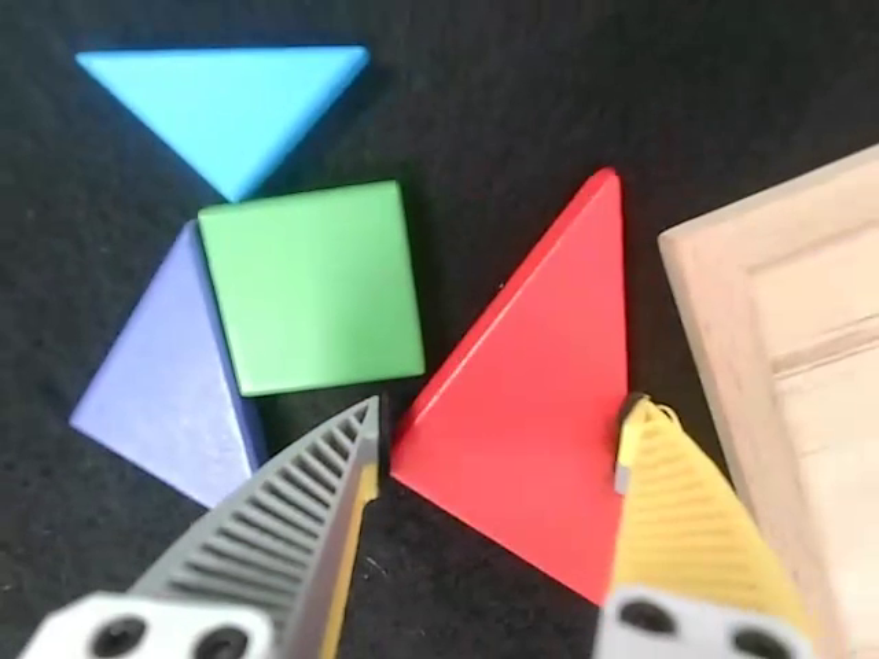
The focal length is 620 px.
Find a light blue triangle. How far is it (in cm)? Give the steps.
Location: (228, 107)
Edge pixels: (222, 48), (226, 197)
Apparent size = √((226 - 222)² + (197 - 48)²) = 149 px
Real size ≈ 2.2 cm
Depth = focal length × real size / apparent size = 620 × 2.2 / 149 = 9.2 cm
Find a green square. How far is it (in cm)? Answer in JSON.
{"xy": [313, 284], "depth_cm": 10.4}
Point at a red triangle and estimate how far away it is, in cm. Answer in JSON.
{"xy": [536, 400], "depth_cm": 11.1}
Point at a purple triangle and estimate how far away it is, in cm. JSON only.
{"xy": [157, 383], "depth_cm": 11.1}
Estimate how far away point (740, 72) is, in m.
0.10
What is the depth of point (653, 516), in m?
0.09
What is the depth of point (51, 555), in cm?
13.4
